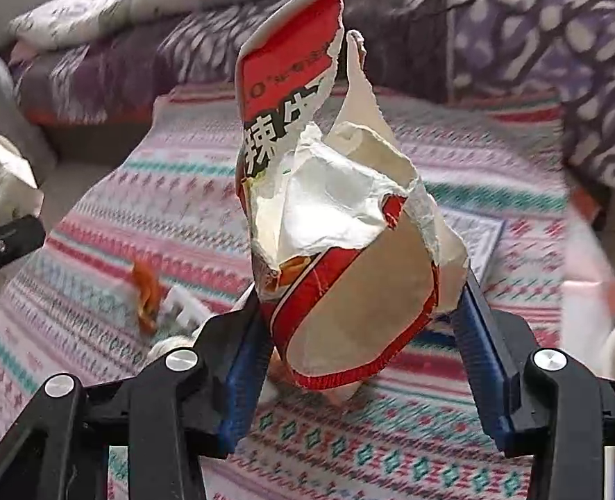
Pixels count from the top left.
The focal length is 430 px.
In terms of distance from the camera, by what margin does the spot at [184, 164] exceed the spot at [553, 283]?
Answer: by 23.8 centimeters
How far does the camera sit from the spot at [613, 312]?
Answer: It's 24.9 centimeters away.
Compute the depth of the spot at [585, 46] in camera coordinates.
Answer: 33.7 centimeters.
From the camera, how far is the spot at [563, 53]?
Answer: Roughly 35.5 centimeters from the viewpoint.
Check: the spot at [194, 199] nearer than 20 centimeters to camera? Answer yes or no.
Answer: no
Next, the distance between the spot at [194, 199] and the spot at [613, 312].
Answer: That's roughly 41.1 centimeters.
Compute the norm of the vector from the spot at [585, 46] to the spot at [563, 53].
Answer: Straight line: 2.7 centimeters.
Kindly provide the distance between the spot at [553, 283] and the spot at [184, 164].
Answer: Close to 42.0 centimeters.
